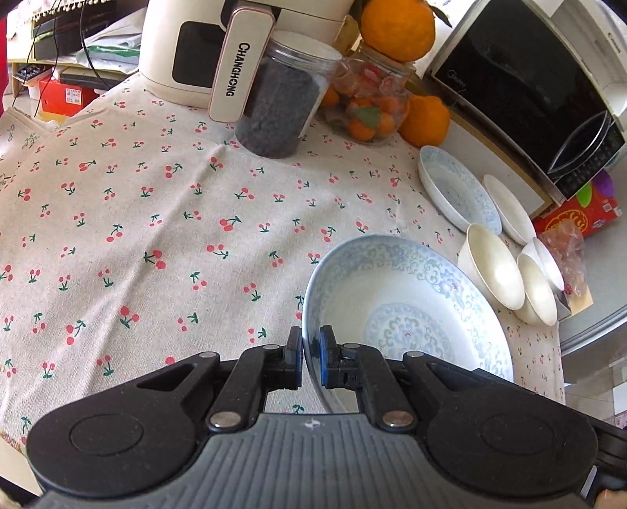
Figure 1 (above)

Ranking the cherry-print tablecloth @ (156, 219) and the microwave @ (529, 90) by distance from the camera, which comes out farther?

The microwave.

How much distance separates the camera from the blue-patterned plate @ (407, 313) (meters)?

0.206 m.

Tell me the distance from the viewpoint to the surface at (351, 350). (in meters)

0.108 m.

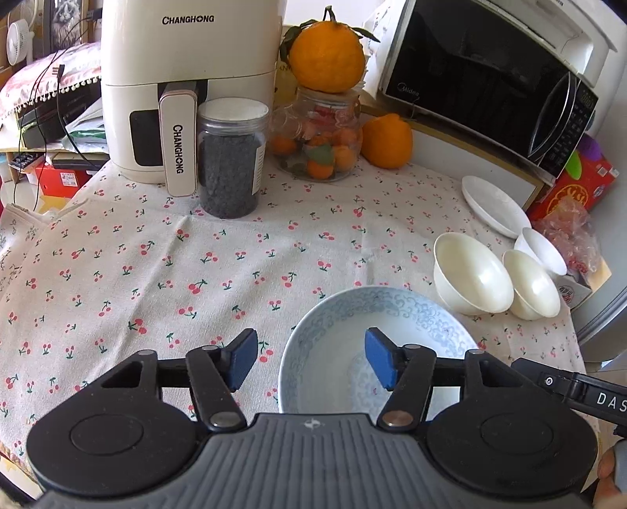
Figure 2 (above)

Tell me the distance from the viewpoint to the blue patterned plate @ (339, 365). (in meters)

0.219 m.

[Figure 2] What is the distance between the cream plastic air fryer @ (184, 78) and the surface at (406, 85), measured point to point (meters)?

0.349 m.

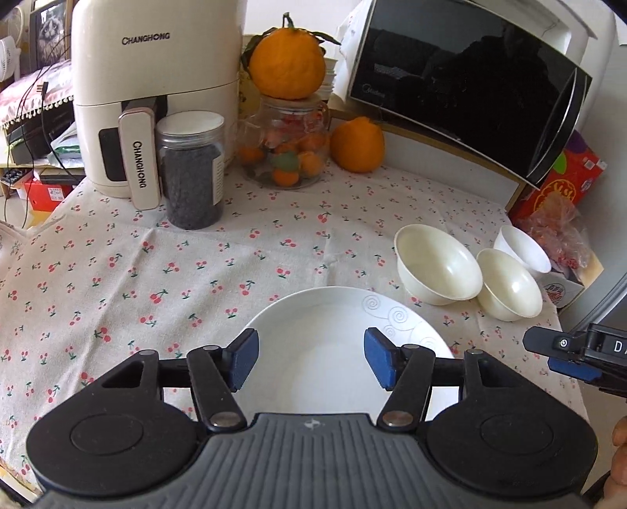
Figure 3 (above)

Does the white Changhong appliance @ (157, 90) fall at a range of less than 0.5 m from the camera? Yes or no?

Yes.

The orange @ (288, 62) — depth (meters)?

0.270 m.

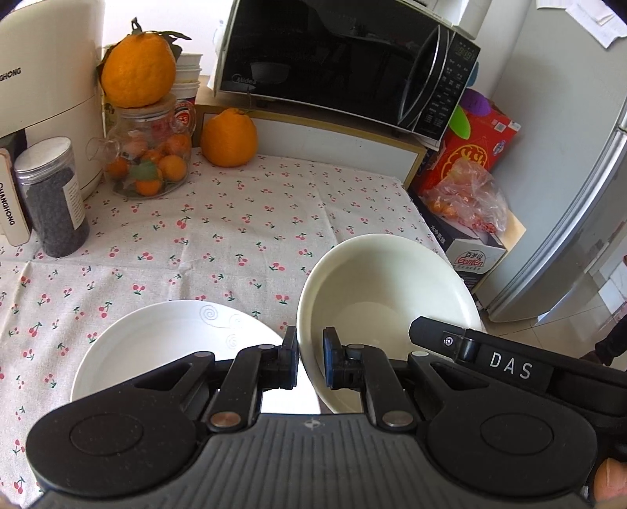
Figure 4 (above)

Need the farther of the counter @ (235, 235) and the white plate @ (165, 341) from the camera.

The counter.

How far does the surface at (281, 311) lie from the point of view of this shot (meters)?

0.289 m.

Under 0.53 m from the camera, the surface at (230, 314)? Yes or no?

Yes.

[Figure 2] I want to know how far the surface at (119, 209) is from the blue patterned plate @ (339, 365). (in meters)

0.298 m.

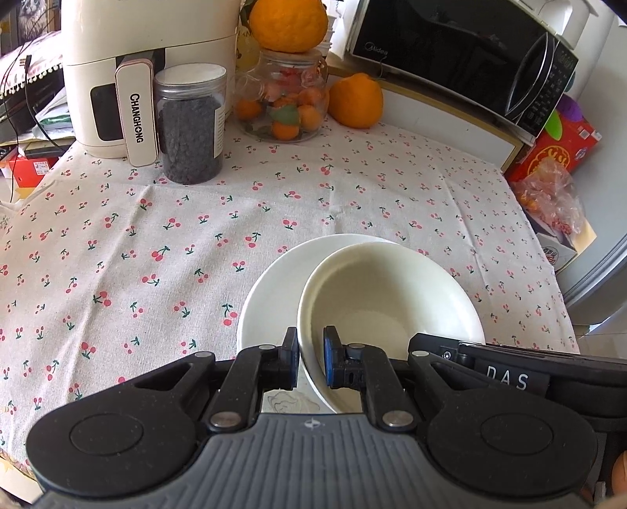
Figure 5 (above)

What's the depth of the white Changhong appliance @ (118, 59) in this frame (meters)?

0.189 m.

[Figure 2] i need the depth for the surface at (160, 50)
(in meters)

0.200 m.

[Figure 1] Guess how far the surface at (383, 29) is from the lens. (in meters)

0.235 m.

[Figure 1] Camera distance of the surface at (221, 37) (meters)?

0.204 m.

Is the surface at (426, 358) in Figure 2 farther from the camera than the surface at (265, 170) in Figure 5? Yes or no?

No.

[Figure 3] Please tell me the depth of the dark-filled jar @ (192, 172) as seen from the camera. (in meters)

0.264 m.

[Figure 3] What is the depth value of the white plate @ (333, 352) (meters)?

0.226 m.

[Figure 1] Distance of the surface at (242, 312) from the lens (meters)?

0.190 m.

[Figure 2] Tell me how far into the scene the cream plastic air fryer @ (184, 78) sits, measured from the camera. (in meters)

0.233 m.

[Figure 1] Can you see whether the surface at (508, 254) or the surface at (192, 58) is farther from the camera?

The surface at (508, 254).

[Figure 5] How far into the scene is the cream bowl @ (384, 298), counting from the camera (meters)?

0.186 m.

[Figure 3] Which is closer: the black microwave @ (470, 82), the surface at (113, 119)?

The surface at (113, 119).

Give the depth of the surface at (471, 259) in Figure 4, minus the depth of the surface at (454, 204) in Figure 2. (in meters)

0.270 m.

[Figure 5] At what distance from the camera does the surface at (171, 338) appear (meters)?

0.193 m.

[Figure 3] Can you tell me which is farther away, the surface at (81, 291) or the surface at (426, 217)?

The surface at (426, 217).

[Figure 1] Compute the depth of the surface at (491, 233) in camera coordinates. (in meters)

0.319 m.

